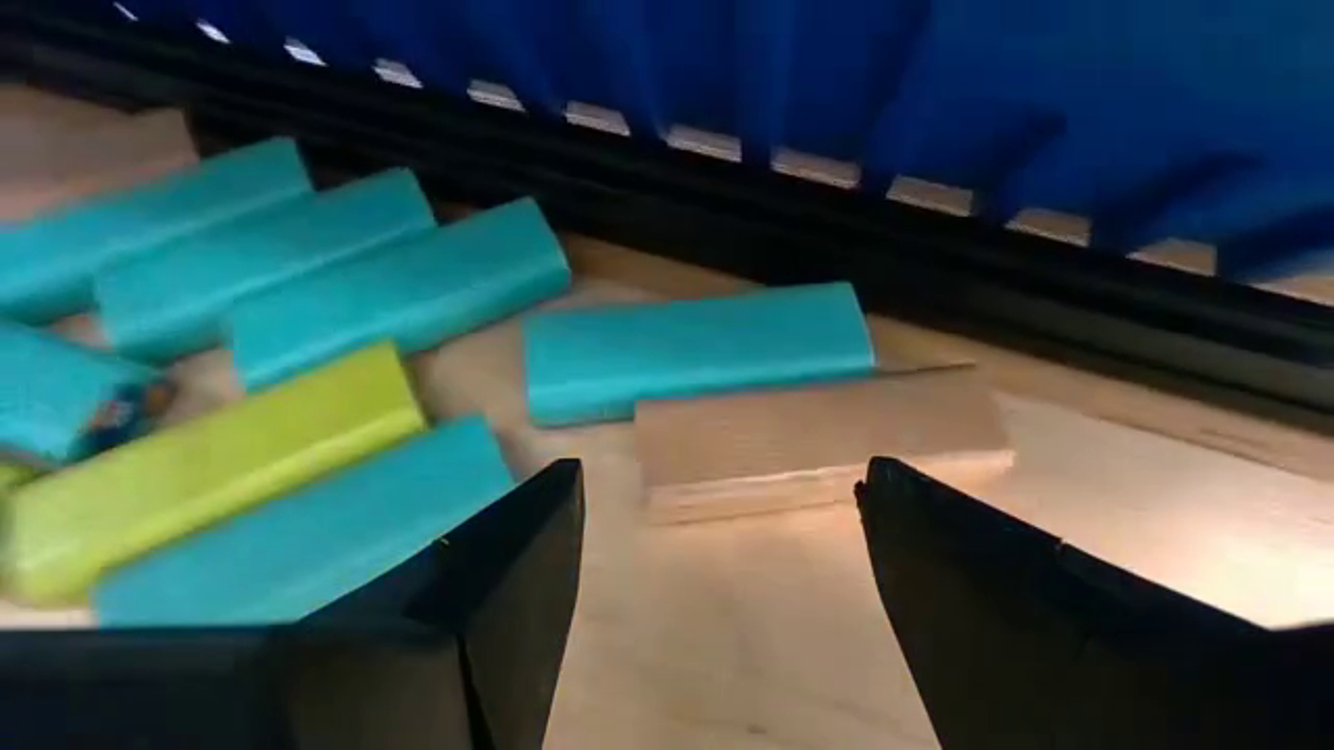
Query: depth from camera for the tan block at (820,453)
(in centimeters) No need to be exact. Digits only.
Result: 13
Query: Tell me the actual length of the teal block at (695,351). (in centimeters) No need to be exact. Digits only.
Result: 7
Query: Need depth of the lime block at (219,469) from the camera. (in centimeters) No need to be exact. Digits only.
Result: 13
